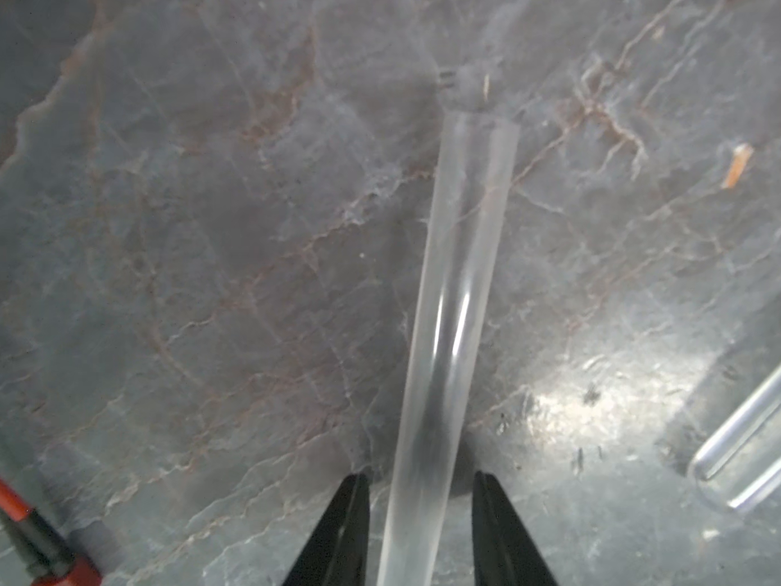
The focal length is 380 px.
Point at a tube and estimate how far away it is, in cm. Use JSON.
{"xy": [457, 217], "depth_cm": 8.6}
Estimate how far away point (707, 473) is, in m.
0.10
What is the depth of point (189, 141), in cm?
8.4
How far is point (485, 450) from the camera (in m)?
0.10
